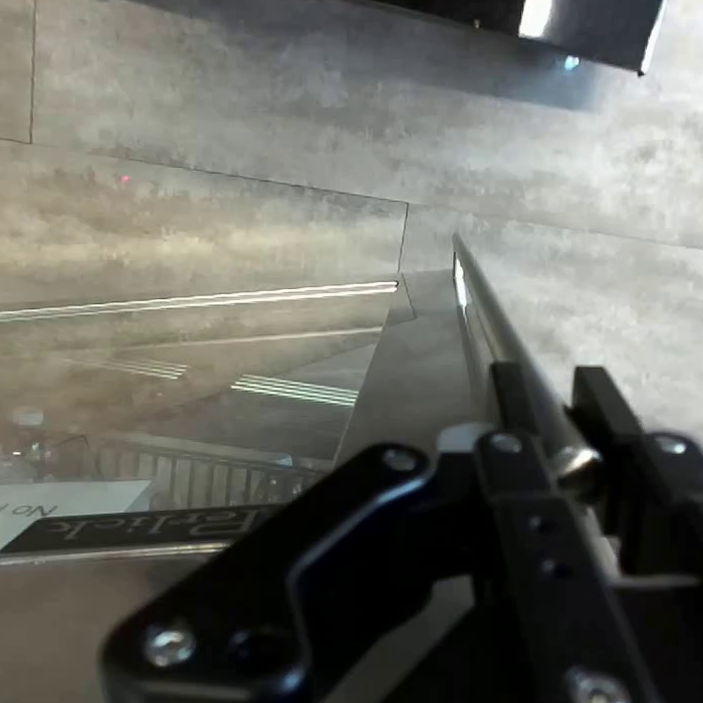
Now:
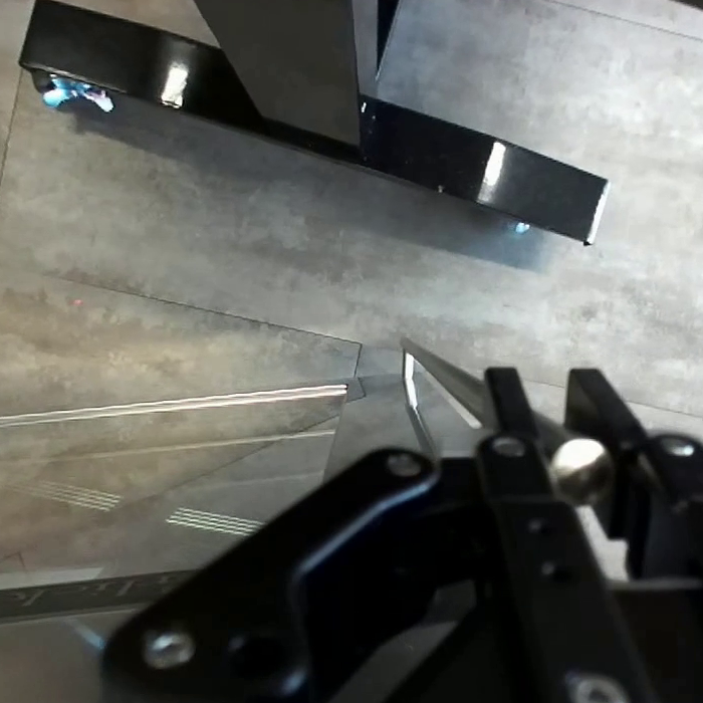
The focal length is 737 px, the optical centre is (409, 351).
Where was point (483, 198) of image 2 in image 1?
[525, 30]
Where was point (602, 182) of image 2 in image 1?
[657, 0]
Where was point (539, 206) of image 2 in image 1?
[587, 34]
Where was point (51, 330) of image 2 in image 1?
[103, 209]
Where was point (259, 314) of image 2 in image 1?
[303, 179]
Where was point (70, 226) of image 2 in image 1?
[108, 100]
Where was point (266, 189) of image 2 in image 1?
[298, 44]
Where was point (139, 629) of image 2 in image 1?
on the gripper
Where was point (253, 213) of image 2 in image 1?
[287, 71]
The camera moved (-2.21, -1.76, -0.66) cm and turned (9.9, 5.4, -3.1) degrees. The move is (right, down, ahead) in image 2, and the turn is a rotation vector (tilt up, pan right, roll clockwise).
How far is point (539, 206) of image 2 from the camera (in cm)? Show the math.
Same point in image 1: (587, 34)
Lens distortion: small
With the camera's turn undone = (587, 34) rotated by (-9.9, -5.4, 3.1) degrees = (519, 187)
Shift in x = 519 − 539 = -20 px
Pixels from centre = 519 − 409 = 110 px
Depth = (focal length × move right − pixels from centre × move ahead) ÷ shift = (737 × (-2.21) − 110 × (-0.66)) ÷ (-20) = (-1628.77 − (-72.6)) ÷ (-20) = -1556.17 ÷ (-20) = 77.8 cm
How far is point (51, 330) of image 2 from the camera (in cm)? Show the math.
Same point in image 1: (103, 209)
Lens distortion: small
With the camera's turn undone = (103, 209) rotated by (-9.9, -5.4, 3.1) degrees = (30, 316)
Shift in x = 30 − 51 = -21 px
Pixels from centre = 30 − 409 = -379 px
Depth = (focal length × move right − pixels from centre × move ahead) ÷ shift = (737 × (-2.21) − (-379) × (-0.66)) ÷ (-21) = (-1628.77 − 250.14) ÷ (-21) = -1878.91 ÷ (-21) = 89.5 cm
